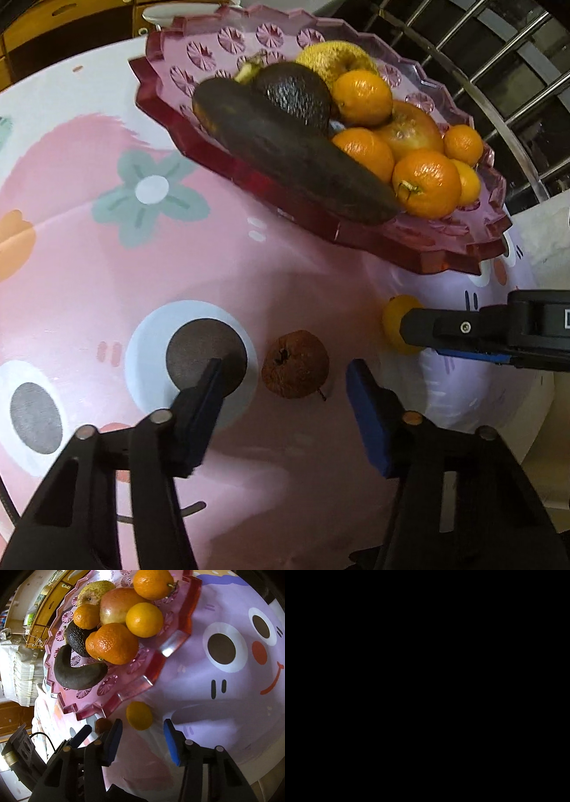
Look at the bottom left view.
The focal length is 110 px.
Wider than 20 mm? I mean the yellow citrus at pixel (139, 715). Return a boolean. true
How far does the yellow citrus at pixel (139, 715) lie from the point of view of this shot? around 123 mm
